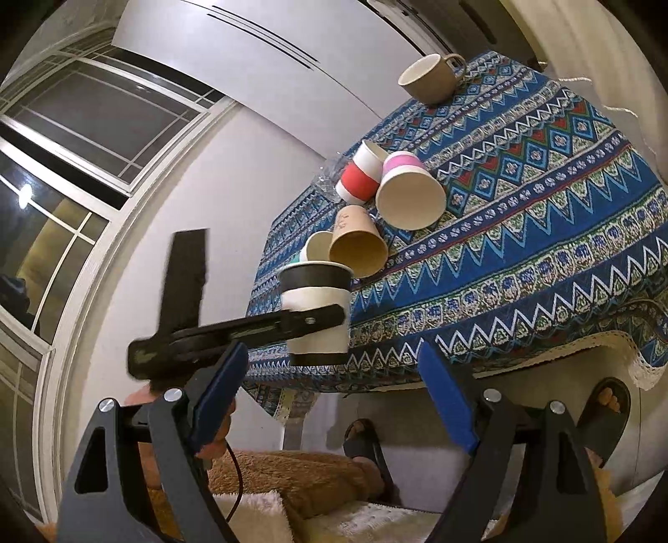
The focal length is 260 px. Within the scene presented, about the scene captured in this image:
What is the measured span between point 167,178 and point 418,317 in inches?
45.71

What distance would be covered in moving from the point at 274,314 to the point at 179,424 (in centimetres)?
10.2

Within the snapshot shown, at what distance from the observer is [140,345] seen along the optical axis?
128mm

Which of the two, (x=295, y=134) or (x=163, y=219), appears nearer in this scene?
(x=163, y=219)

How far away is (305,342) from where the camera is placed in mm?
213

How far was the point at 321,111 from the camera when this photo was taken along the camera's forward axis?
140.5cm

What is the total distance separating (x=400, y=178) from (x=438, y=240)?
7.5 cm

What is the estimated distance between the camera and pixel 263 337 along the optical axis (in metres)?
0.154

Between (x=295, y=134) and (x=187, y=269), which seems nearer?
(x=187, y=269)

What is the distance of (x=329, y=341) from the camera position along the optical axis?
8.42 inches

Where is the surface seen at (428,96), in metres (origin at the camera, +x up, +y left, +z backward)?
(0.309, -0.166, -0.330)

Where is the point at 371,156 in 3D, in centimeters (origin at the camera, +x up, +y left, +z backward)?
(16.7, -5.6, -32.0)

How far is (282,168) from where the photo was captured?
1431mm

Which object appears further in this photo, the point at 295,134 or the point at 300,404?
the point at 295,134

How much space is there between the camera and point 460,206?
0.239 meters

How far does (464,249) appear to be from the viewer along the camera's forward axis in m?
0.218

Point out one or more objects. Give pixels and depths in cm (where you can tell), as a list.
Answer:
- brown mug (430, 79): 29.7 cm
- clear glass (329, 176)

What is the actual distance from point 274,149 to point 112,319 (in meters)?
1.313
